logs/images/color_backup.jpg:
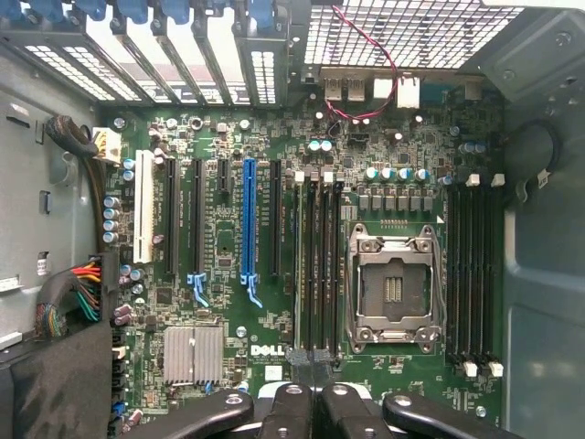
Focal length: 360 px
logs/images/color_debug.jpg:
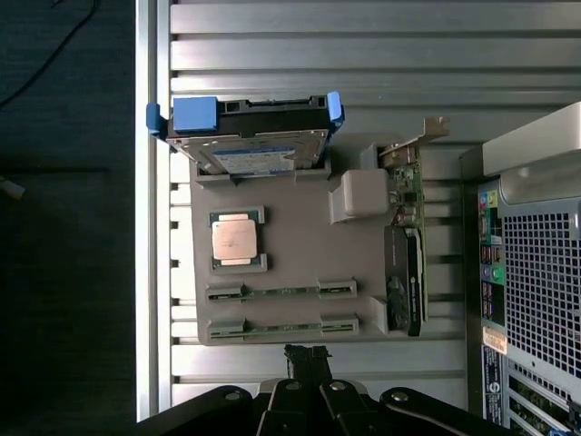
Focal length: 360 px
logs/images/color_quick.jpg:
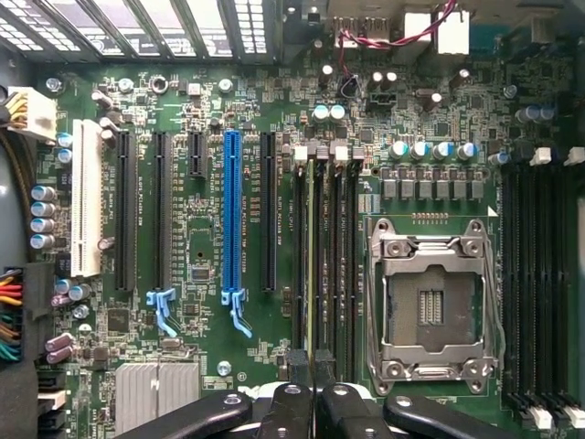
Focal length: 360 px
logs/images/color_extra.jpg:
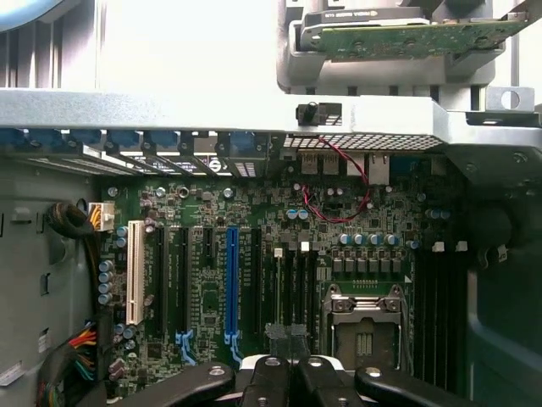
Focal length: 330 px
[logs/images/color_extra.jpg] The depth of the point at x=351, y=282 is 29.4 centimetres.
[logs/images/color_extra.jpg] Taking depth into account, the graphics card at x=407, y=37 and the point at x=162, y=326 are 30.1 centimetres apart.
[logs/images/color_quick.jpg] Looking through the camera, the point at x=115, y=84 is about 21.1 centimetres away.
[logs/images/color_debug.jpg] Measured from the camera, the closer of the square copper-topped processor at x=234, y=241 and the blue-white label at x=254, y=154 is the blue-white label.
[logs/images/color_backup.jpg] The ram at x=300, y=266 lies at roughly 28.6 centimetres from the camera.
